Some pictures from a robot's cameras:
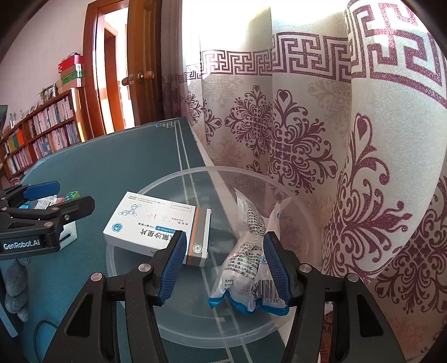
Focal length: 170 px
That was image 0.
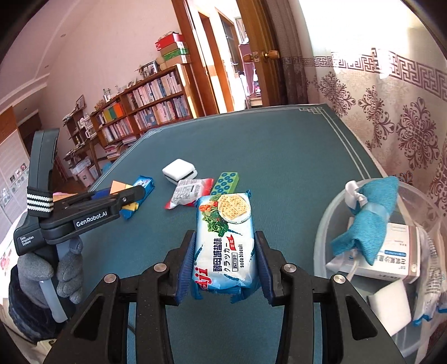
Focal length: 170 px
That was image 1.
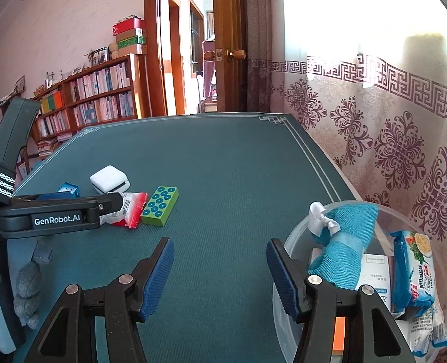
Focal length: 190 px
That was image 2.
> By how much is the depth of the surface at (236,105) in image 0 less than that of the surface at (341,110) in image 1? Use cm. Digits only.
7.7
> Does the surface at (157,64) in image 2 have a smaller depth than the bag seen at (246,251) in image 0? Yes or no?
no
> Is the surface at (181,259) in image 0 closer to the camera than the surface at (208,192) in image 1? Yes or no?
yes
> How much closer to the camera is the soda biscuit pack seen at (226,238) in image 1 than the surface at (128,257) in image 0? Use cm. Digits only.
3.9
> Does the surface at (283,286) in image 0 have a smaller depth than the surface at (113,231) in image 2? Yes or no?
yes
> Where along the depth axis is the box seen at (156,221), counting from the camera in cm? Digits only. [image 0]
15.0
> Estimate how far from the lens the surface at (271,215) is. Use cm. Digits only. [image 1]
22.0
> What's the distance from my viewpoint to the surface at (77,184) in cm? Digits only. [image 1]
256.1
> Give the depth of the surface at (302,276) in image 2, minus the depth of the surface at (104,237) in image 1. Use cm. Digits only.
-18.9
